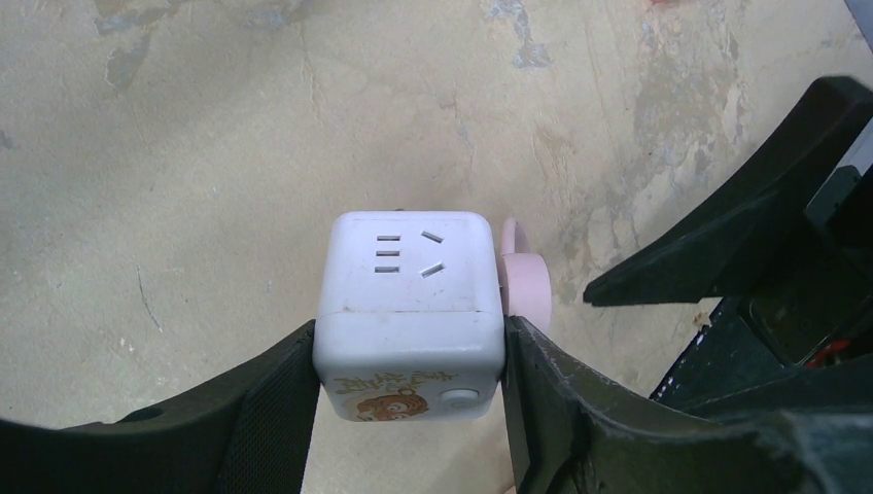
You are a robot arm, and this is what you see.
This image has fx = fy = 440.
need width of the white cube socket
(in centimetres)
5.4 cm

